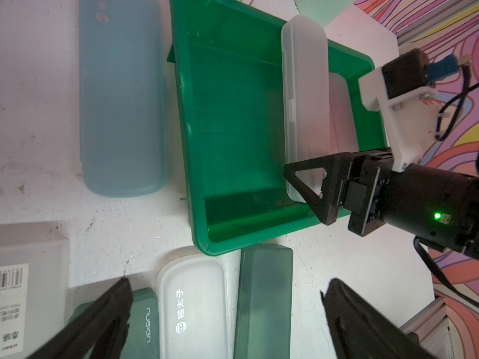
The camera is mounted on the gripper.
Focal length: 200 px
- jaw alignment to the blue-grey translucent case @ (123, 108): left by 10 centimeters, then up by 6 centimeters
- forward reach from fingertips to the blue-grey translucent case @ (123, 108): 14 centimeters
- fingertip distance (the storage box @ (197, 155)): 11 centimeters
